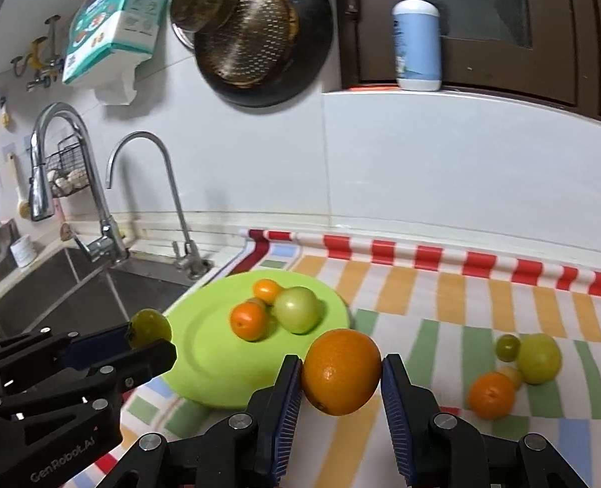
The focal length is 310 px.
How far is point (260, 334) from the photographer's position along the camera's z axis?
0.313 meters

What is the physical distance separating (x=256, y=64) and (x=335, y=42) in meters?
0.129

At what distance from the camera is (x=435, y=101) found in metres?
0.331

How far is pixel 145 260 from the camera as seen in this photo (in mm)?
601

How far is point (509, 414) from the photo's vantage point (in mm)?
190

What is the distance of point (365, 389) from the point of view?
0.324 feet

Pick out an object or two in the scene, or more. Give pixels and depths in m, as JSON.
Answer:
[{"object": "plate", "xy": [198, 336], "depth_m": 0.335}, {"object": "pale green fruit", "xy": [540, 357], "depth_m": 0.197}, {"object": "small dark green fruit", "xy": [507, 347], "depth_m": 0.238}, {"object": "striped cloth", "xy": [372, 469], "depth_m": 0.180}]

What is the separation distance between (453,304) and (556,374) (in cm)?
16.2

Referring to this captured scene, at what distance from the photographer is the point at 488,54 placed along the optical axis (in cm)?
31.8

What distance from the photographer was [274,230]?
50.0cm

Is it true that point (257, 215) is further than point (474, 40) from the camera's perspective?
Yes

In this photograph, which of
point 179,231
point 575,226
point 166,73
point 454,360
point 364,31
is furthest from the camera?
point 179,231

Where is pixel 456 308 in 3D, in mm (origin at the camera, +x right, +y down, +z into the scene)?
(187, 75, 330)

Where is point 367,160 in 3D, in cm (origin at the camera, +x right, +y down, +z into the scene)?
(8.9, -11.7, 40.8)

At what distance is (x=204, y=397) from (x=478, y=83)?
0.512 meters

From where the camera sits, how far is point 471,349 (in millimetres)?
269

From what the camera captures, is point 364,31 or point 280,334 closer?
point 280,334

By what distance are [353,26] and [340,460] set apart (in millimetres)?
538
